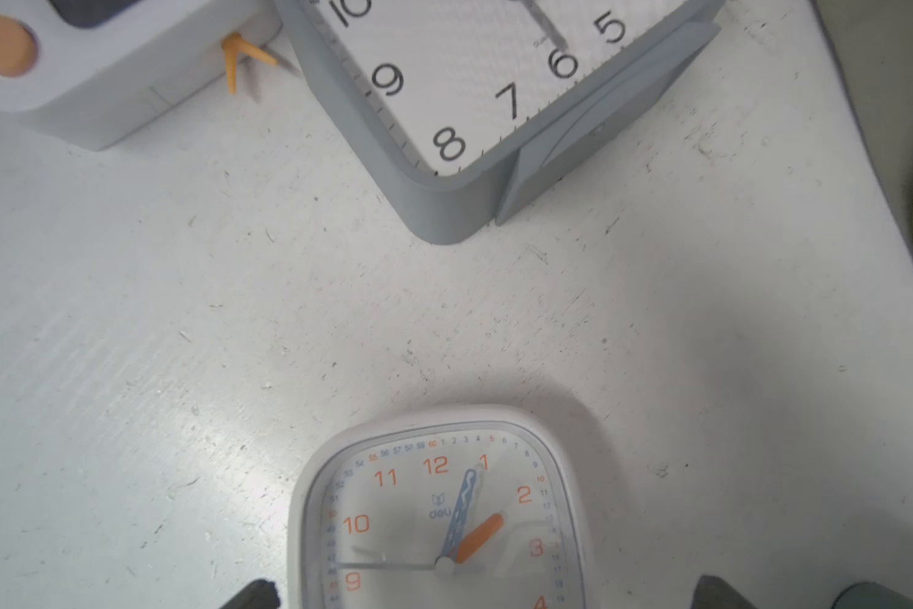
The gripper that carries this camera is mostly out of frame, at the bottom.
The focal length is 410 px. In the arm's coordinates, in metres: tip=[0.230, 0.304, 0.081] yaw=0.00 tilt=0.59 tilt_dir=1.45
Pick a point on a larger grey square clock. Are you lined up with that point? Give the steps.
Larger grey square clock: at (478, 83)
Where the gripper would land: (435, 544)
Error right in the image ≈ 0.009 m
Error up in the image ≈ 0.129 m
Image right, in the arm's axes = (cos(yaw), sin(yaw)) = (cos(0.00), sin(0.00)) = (1.000, 0.000)
Image up, in the arm's axes = (-sin(yaw), cos(yaw)) = (0.000, 1.000)
Move = error right × image right + error up × image up = 0.009 × (1.000, 0.000) + 0.129 × (0.000, 1.000) = (0.009, 0.129) m
Goal = tip + move = (0.230, 0.304) + (0.009, 0.129) = (0.239, 0.433) m
Distance to move = √(0.009² + 0.129²) = 0.129 m
Lined up (within 0.02 m)? 0.129 ≥ 0.02, so no
